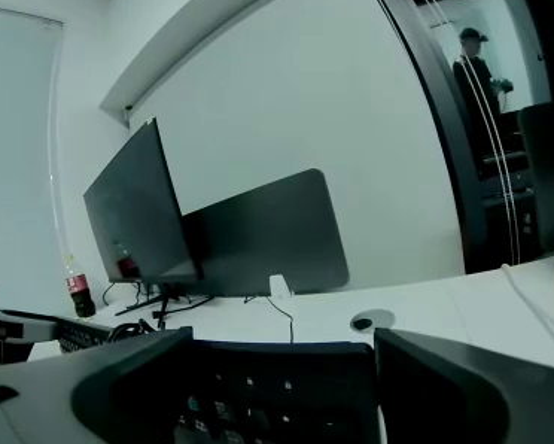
[request] Depth reading at the surface at (237, 184) (mm)?
[reply] 771 mm
[request] Is the surface at (462, 319) more distant from the camera than 560 mm? Answer yes or no.
[reply] no
[request] Let me know whether the surface at (326, 200) is farther from the camera than 330 mm. Answer yes or no.
[reply] yes
[request] What's the camera's distance to the surface at (441, 353) (mm)?
[reply] 59 mm
[request] camera to the surface at (271, 45) distance pls
I need it in mm.
[reply] 645 mm
[request] What's the distance to the surface at (420, 48) from the camera position (mm)?
[reply] 501 mm
[request] what is distance of the surface at (121, 121) to the camera
I need it in mm.
[reply] 1108 mm
